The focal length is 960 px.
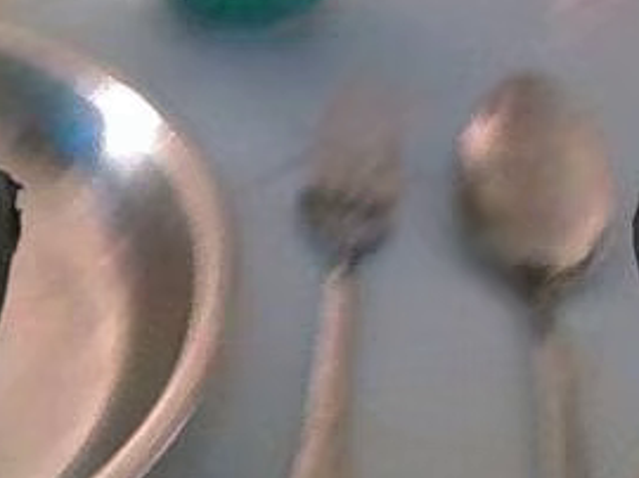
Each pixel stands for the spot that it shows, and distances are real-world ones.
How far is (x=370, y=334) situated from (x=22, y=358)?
0.249ft

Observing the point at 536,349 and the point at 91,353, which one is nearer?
the point at 91,353

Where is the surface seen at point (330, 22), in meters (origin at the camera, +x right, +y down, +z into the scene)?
(0.004, -0.074, 0.325)

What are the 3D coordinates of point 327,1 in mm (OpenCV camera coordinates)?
(3, -85, 337)

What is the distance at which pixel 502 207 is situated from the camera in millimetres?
244

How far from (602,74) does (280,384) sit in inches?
7.36

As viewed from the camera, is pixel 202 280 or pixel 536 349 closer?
pixel 202 280

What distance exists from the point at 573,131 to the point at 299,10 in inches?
3.81

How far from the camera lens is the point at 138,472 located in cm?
15.0

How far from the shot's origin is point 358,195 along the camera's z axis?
0.832ft

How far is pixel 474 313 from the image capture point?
231 mm

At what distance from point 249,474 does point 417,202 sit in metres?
0.097

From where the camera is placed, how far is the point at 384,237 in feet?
0.800

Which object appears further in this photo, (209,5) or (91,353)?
(209,5)

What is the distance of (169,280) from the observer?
0.196 meters

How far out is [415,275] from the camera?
236mm

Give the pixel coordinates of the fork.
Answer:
[325,363]

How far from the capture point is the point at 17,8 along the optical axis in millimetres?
295
